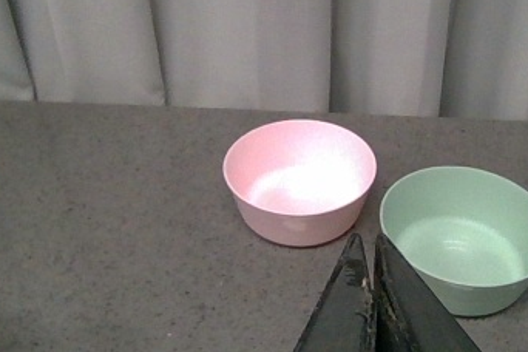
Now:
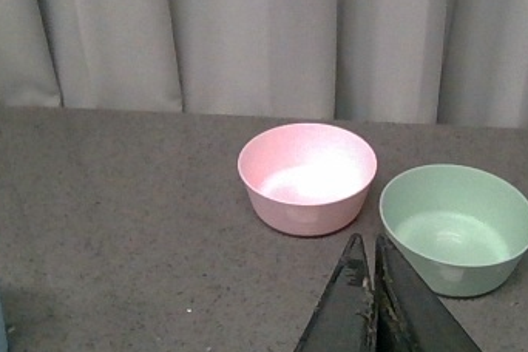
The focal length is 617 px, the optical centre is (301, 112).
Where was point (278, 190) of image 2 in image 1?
[268, 195]
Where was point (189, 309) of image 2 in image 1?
[169, 333]
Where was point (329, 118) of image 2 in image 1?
[324, 110]
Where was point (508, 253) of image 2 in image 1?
[523, 268]
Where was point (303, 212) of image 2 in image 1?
[295, 221]
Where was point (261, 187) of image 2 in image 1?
[249, 193]
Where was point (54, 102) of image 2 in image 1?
[27, 95]
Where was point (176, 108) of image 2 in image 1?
[158, 101]
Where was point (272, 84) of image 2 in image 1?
[262, 75]
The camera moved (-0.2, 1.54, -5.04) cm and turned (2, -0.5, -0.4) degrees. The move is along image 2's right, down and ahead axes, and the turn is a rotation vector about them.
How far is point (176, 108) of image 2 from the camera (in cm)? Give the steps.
In image 1: (158, 101)
Lens distortion: small
With the camera's turn undone = (158, 101) rotated by (-2, 0.5, 0.4) degrees = (164, 122)
Disparity in y = 122 - 108 = 14 px
Pixels from centre = 122 - 112 = 10 px
Depth = (focal length * move down - pixels from centre * move ahead) / disparity = (617 * 1.54 - 10 * (-5.04)) / 14 = (950.18 - (-50.4)) / 14 = 1000.58 / 14 = 71.5 cm
